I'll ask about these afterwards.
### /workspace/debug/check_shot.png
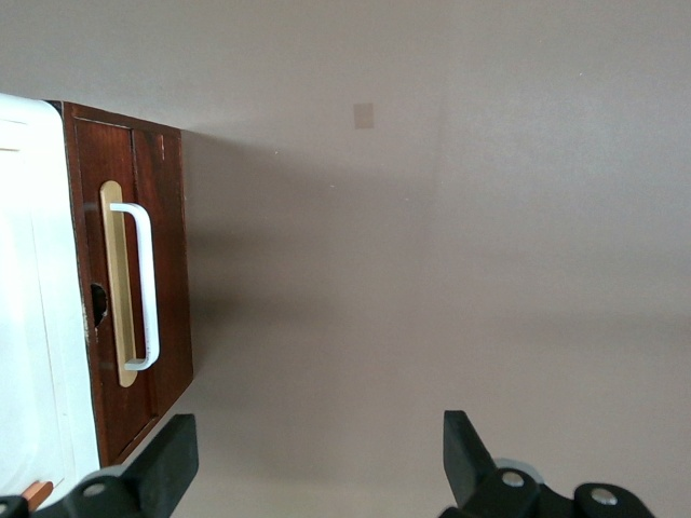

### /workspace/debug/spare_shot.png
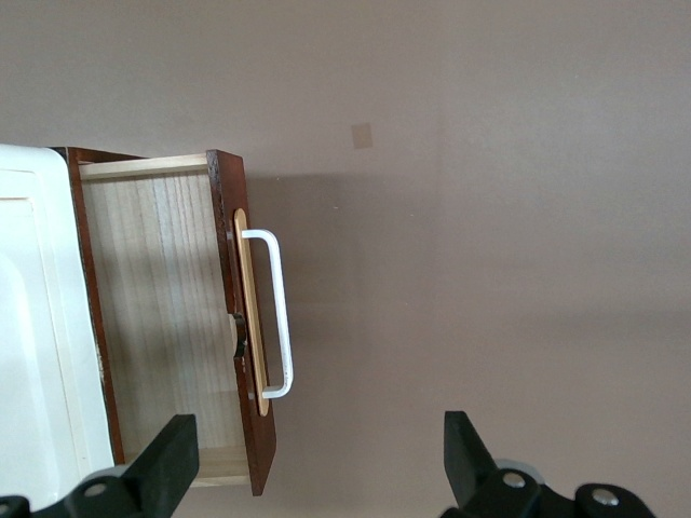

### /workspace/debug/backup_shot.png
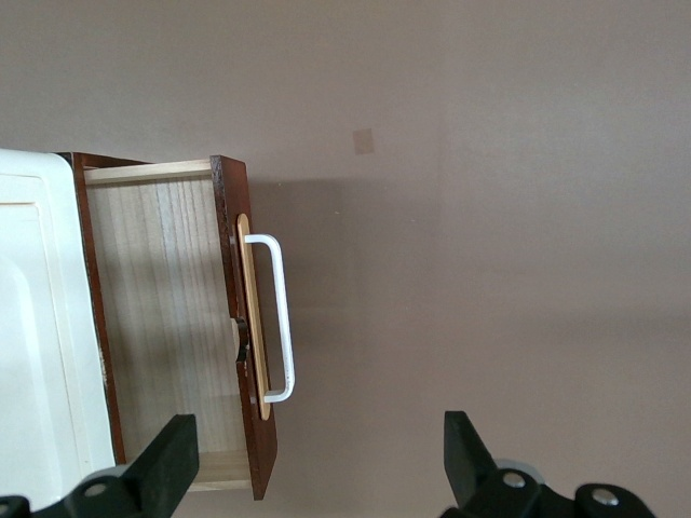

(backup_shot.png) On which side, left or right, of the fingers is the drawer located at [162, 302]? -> Left
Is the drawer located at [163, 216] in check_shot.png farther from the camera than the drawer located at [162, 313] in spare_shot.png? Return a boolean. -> True
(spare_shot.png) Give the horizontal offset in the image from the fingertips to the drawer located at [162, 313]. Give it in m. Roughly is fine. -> 0.18 metres to the left
